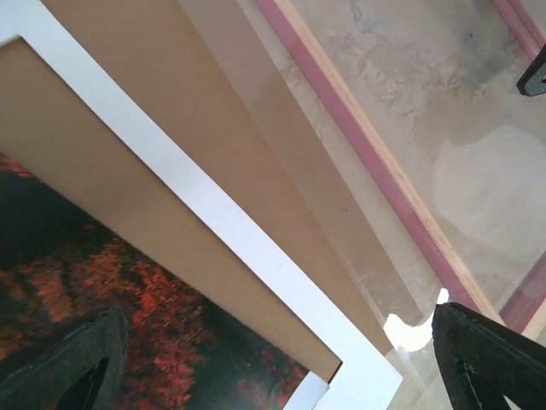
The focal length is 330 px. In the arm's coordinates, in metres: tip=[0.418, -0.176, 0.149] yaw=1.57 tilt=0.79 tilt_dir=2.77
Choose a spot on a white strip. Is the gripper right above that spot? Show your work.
White strip: pixel (367, 382)
Spot straight below the gripper: (211, 312)
Offset right in the image ≈ 0.115 m
Offset up in the image ≈ -0.051 m
Image right, in the arm's axes = (cos(yaw), sin(yaw)) = (cos(1.57), sin(1.57)) = (0.001, 1.000)
Image up, in the arm's axes = (-sin(yaw), cos(yaw)) = (-1.000, 0.001)
Move = offset right · image right + offset up · image up = 0.115 · (0.001, 1.000) + (-0.051) · (-1.000, 0.001) = (0.051, 0.115) m
Target = tip + move = (0.418, -0.176) + (0.051, 0.115) = (0.469, -0.061) m
Length of the move = √(0.051² + 0.115²) = 0.126 m
Lined up (within 0.02 m)? 0.126 ≥ 0.02, so no
